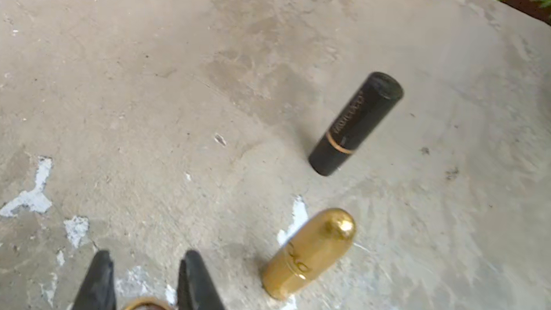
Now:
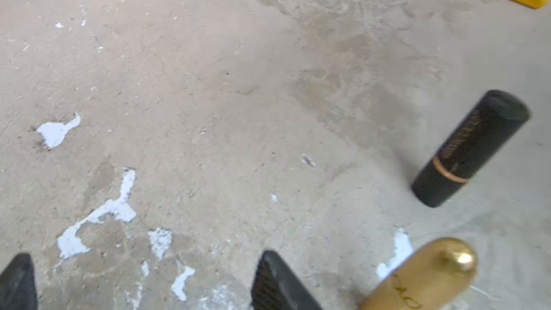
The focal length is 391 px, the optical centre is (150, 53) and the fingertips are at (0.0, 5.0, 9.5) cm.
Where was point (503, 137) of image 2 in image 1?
[381, 113]
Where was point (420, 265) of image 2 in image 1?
[310, 234]
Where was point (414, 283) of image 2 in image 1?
[305, 250]
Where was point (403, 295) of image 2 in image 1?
[297, 261]
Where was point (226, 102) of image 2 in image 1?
[145, 85]
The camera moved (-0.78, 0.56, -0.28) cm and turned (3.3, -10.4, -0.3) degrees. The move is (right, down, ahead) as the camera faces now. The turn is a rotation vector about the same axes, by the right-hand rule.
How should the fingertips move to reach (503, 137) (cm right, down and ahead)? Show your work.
In image 1: (381, 113)
Lens distortion: small, but non-square pixels can throw off triangulation
Depth ≈ 19.5 cm
Right of the camera ≈ 17.6 cm
Down from the camera ≈ 3.9 cm
Offset = (right, down, depth) - fingertips = (17.6, 3.9, 19.5) - (0.0, 5.0, 9.5) = (17.6, -1.1, 10.0) cm
Between the fingers? no
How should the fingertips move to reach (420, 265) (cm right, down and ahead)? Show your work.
In image 1: (310, 234)
Lens distortion: small
Corrected for the turn = (310, 234) rotated by (-3.3, 10.4, 0.3) degrees = (406, 284)
Shift in y = 284 - 265 = 19 px
Pixels from centre = 284 - 53 = 231 px
Depth = (focal length * move down - pixels from centre * move ahead) / shift = (391 * 0.56 - 231 * (-0.28)) / 19 = (218.96 - (-64.68)) / 19 = 283.64 / 19 = 14.9 cm
Right of the camera ≈ 10.3 cm
Down from the camera ≈ 7.6 cm
Offset = (right, down, depth) - fingertips = (10.3, 7.6, 14.9) - (0.0, 5.0, 9.5) = (10.3, 2.6, 5.4) cm
Between the fingers? no
